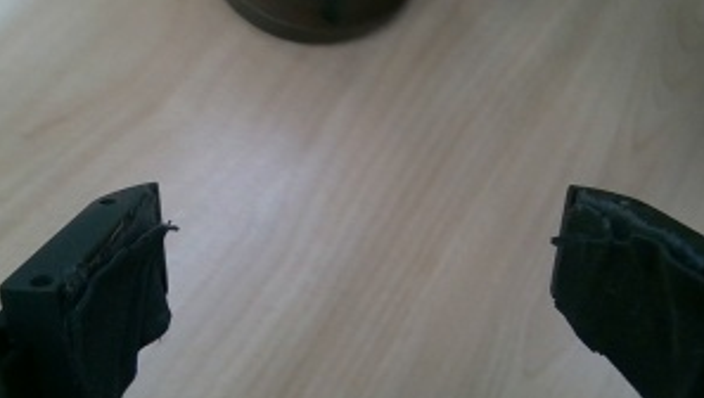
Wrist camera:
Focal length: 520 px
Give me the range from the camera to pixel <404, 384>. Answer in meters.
0.200

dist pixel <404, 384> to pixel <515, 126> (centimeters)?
13.2

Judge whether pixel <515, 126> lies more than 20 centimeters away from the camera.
Yes.

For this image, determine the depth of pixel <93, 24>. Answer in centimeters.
22.8

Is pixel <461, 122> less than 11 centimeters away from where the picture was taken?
No.

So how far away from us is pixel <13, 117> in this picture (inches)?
8.1

